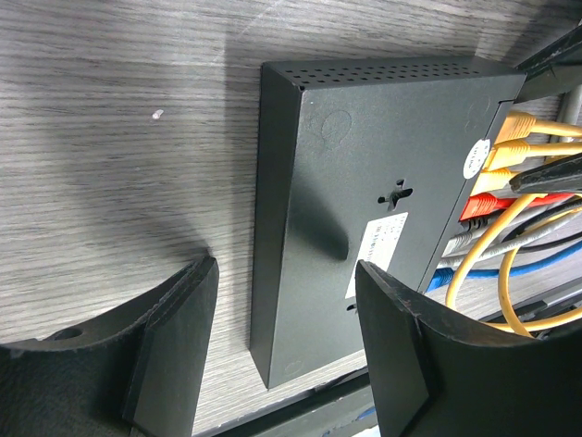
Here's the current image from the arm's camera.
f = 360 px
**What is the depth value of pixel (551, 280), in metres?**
Around 0.432 metres.

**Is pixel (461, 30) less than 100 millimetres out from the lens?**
no

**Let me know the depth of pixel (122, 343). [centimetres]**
Close to 6.6 centimetres.

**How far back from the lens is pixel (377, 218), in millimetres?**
Approximately 144 millimetres.

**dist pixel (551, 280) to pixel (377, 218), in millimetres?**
The distance is about 409 millimetres.

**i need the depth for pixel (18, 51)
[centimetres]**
That's 8.4 centimetres.

